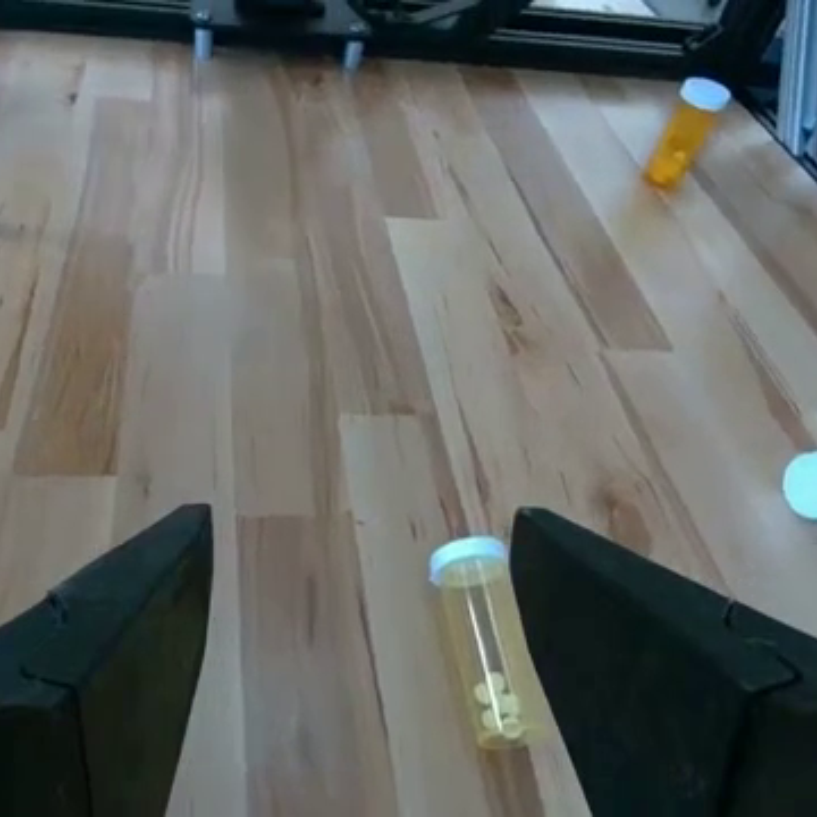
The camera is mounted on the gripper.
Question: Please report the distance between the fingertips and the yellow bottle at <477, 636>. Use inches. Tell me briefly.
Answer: The separation between the fingertips and the yellow bottle at <477, 636> measures 6.2 inches.

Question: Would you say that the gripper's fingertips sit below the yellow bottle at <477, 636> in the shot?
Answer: No.

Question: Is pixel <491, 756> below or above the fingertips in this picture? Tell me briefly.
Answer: Pixel <491, 756> appears below the fingertips in the picture.

